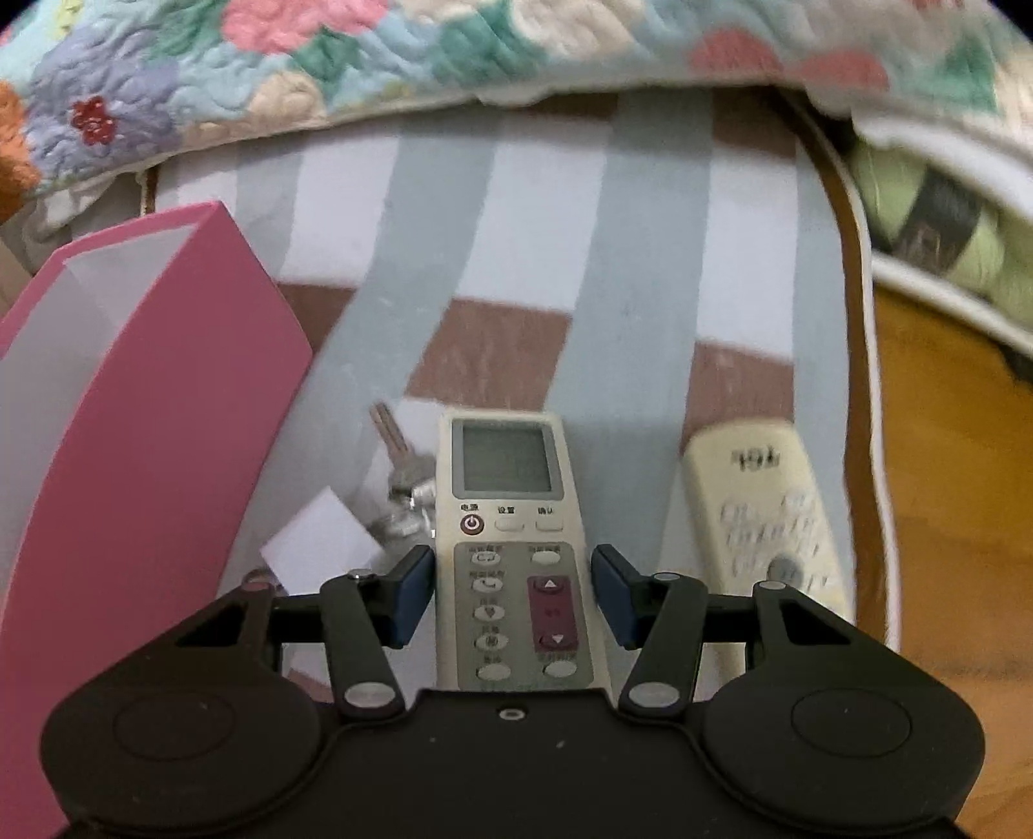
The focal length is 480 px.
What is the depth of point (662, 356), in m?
0.226
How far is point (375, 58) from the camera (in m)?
0.193
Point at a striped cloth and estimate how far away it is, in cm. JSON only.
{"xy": [644, 266], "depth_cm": 24.2}
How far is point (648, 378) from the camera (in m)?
0.221
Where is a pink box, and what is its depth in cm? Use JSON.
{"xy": [155, 359], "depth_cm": 14.2}
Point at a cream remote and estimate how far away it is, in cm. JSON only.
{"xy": [518, 616], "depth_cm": 12.4}
